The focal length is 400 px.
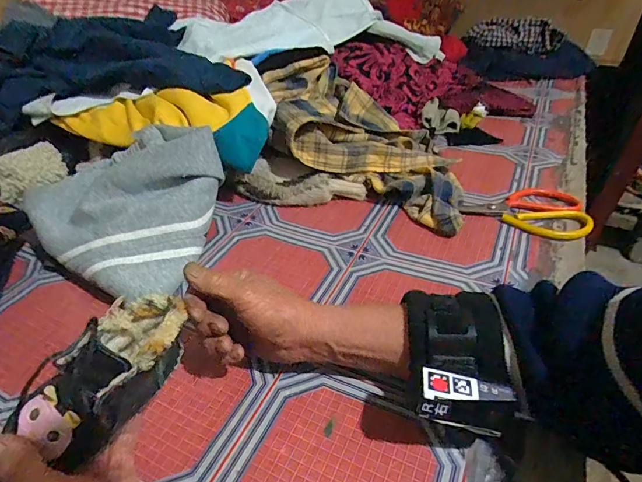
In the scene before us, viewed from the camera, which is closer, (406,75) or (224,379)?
(224,379)

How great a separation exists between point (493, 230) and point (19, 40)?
2.544 feet

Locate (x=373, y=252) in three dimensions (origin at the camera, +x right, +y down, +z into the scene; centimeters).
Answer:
(6.4, 1.4, 49.2)

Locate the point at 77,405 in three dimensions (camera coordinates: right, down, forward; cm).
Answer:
(-15.3, 10.4, 25.4)

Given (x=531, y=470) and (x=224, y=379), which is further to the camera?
(x=224, y=379)

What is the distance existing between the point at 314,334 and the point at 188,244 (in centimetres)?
22.7

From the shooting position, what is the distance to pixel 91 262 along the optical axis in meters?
0.441

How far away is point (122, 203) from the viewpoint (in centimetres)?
48.3

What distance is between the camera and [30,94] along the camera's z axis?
65.3cm

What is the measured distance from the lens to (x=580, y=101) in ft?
2.754

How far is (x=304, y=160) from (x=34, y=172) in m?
0.412

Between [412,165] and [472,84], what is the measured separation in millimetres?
376

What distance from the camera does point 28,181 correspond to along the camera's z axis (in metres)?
0.597

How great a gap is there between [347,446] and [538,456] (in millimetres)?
136

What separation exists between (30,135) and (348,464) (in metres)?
0.698

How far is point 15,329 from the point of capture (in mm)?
424

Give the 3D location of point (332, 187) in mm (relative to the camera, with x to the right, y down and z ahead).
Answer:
(16, -76, 566)

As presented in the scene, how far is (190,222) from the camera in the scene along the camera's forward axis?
47.9 centimetres

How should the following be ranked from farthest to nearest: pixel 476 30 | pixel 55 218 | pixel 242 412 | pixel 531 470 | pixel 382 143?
pixel 476 30 → pixel 382 143 → pixel 55 218 → pixel 242 412 → pixel 531 470

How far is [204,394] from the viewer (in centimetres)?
35.8

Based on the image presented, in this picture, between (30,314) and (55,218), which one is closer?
(30,314)

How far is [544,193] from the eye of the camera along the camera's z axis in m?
0.564

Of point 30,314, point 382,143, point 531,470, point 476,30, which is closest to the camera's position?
point 531,470
